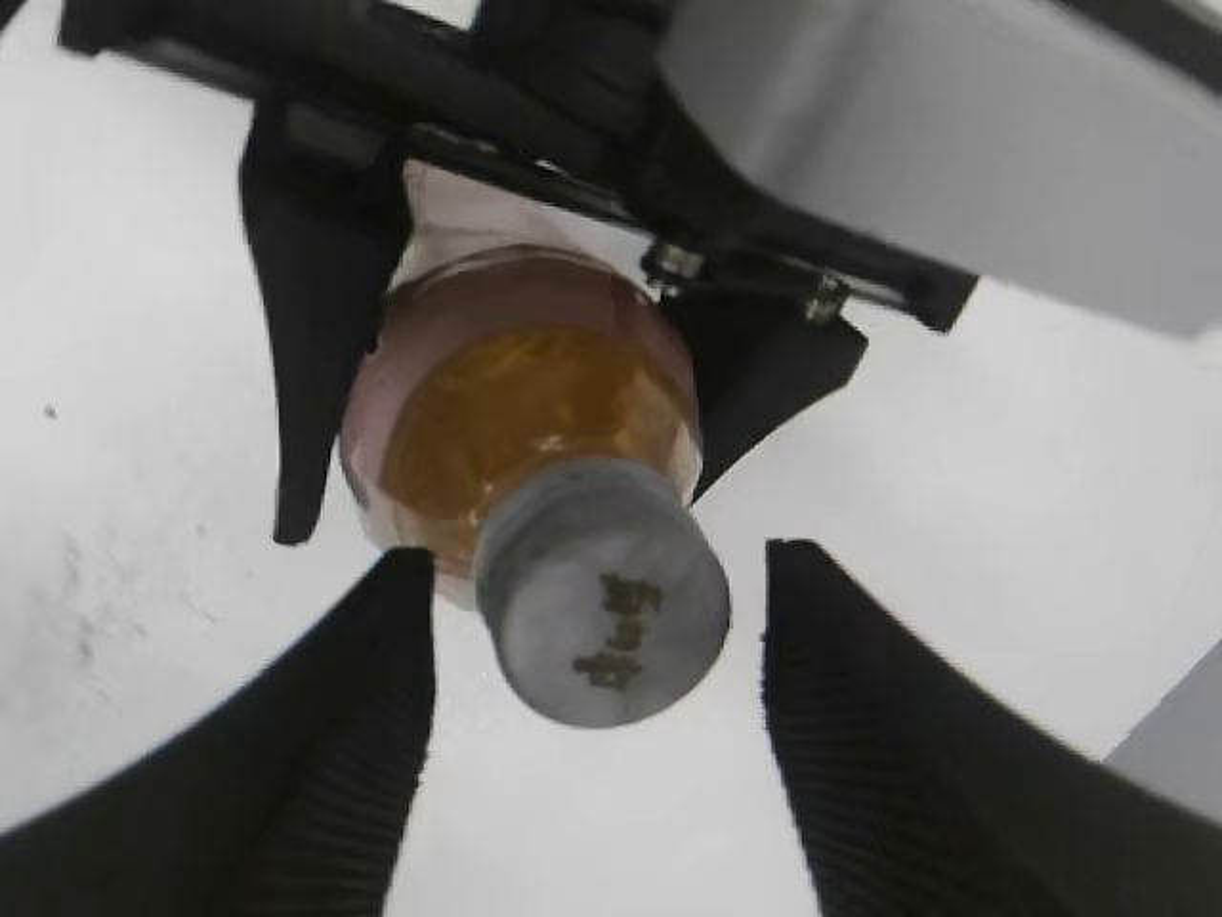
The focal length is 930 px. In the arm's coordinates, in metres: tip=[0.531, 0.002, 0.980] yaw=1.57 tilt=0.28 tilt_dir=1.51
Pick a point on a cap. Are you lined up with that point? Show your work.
Cap: pixel (602, 614)
Where the gripper would land: (606, 619)
Gap right in the picture ≈ -0.004 m
Gap up in the picture ≈ 0.010 m
Picture right, in the arm's axes = (cos(yaw), sin(yaw)) = (cos(1.57), sin(1.57)) = (0.001, 1.000)
Picture up, in the arm's axes = (-sin(yaw), cos(yaw)) = (-1.000, 0.001)
Move = gap right × picture right + gap up × picture up = -0.004 × (0.001, 1.000) + 0.010 × (-1.000, 0.001) = (-0.010, -0.004) m
Goal = tip + move = (0.531, 0.002) + (-0.010, -0.004) = (0.521, -0.002) m
Length of the move = √((-0.010)² + (-0.004)²) = 0.011 m
Lined up (within 0.02 m)? 0.011 < 0.02, so yes
